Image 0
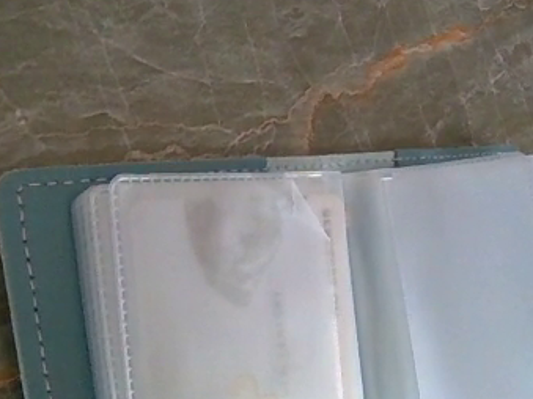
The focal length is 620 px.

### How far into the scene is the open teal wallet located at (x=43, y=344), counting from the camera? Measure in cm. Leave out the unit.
10.7

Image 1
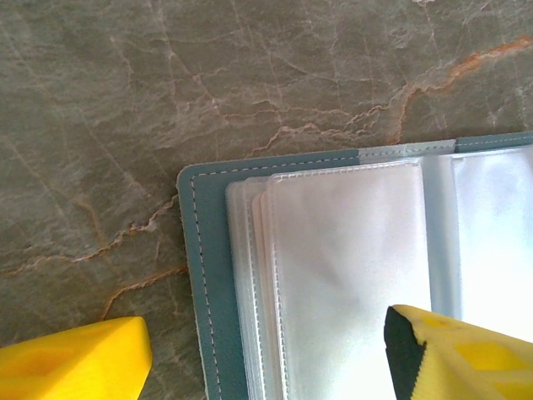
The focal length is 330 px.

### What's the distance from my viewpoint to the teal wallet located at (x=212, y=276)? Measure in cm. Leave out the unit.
9.2

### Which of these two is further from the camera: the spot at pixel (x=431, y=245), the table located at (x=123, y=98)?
spot at pixel (x=431, y=245)

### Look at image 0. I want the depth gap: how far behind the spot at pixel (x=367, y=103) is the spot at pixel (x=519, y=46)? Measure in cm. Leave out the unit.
5.1

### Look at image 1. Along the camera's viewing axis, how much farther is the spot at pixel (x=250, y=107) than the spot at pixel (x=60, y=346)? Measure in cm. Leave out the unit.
2.8

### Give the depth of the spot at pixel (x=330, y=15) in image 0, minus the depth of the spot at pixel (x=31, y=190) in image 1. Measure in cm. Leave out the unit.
8.8

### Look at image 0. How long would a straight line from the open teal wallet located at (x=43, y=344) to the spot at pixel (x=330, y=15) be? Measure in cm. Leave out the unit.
11.1

